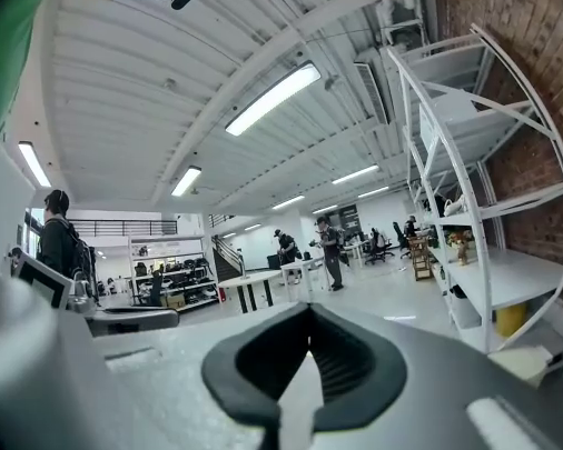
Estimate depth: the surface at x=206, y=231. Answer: 4.59 m
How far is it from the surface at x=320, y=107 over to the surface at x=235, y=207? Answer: 3.65 m
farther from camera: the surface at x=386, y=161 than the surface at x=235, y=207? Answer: nope
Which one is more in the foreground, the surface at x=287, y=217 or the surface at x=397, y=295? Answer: the surface at x=397, y=295
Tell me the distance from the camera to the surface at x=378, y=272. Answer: 3.68 m
